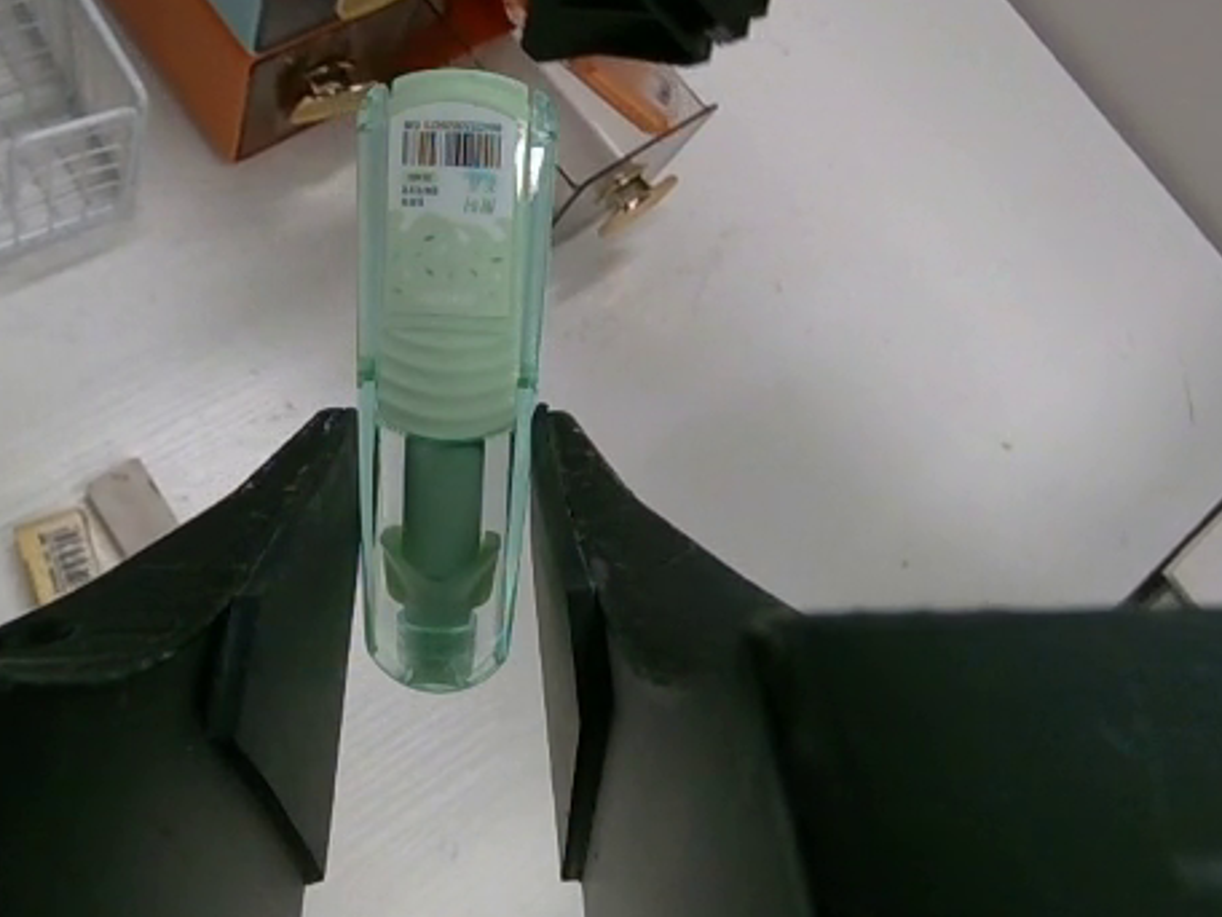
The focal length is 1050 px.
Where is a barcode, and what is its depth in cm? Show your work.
Pixel: (430, 148)
Opposite edges: (405, 147), (499, 147)
Size in pixels = 499 - 405 = 94 px
True size ≈ 1.2 cm
Depth = focal length · true size / size in pixels = 1050 · 1.2 / 94 = 13.4 cm
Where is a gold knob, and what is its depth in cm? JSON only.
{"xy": [631, 197], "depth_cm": 42.7}
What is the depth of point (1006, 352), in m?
0.514
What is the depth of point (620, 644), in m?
0.067
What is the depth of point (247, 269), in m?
0.417
